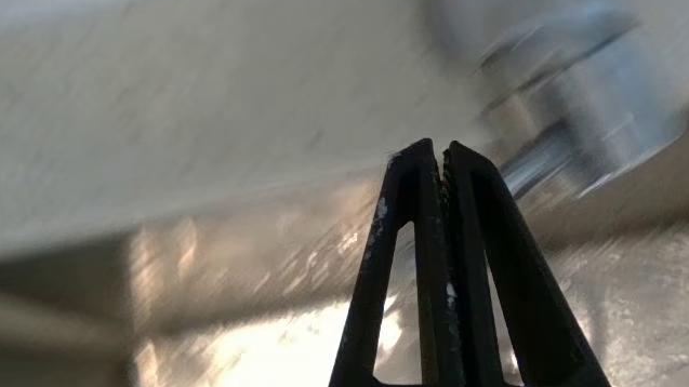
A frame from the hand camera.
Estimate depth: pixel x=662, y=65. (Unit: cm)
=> 25.1
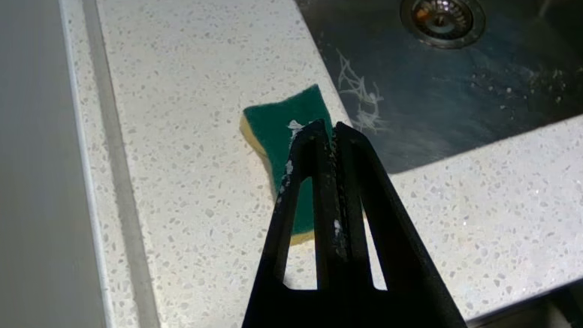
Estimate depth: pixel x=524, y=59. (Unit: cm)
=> 61.7
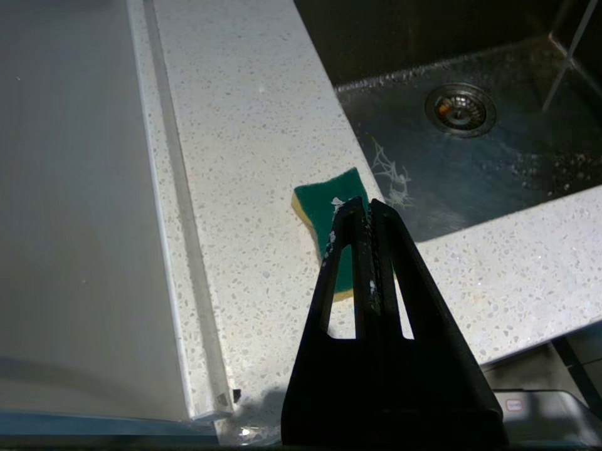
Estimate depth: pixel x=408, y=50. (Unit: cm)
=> 66.5
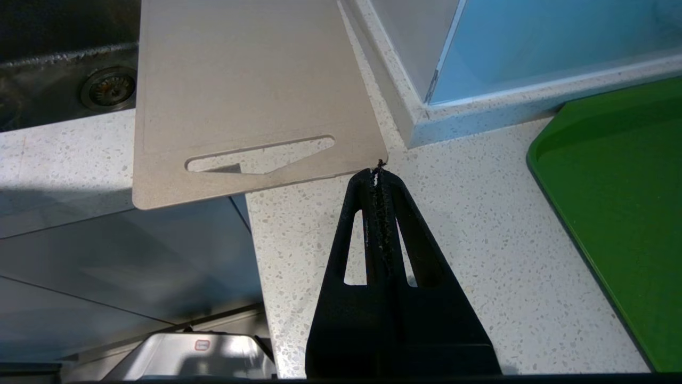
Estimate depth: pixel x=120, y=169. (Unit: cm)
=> 34.4
